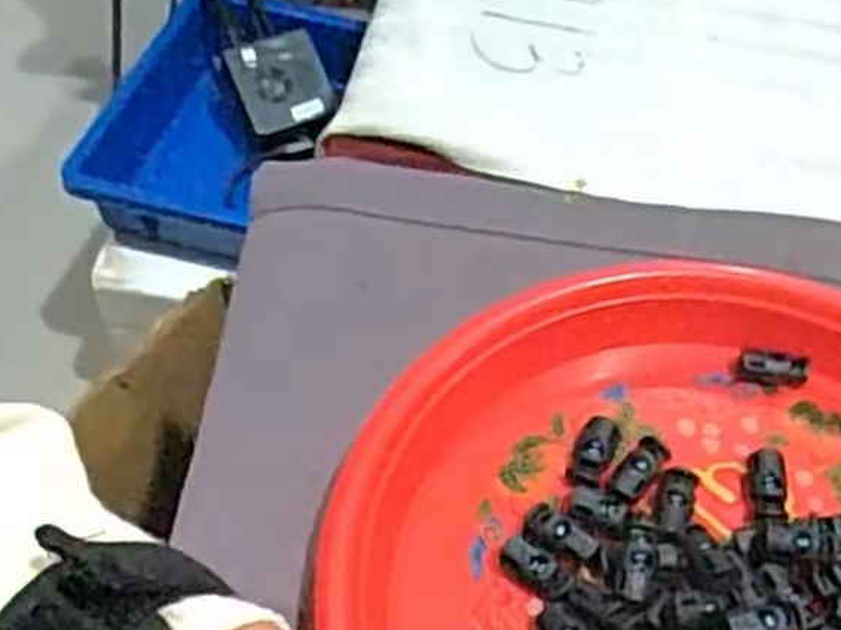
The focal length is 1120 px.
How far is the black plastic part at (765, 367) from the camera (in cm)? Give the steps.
Opposite edges: (731, 366), (808, 374)
Real size ≈ 3.0 cm
Apparent size = sqrt((808 - 731)^2 + (374 - 366)^2) = 77 px
Depth = focal length * real size / apparent size = 1120 * 3.0 / 77 = 43.6 cm
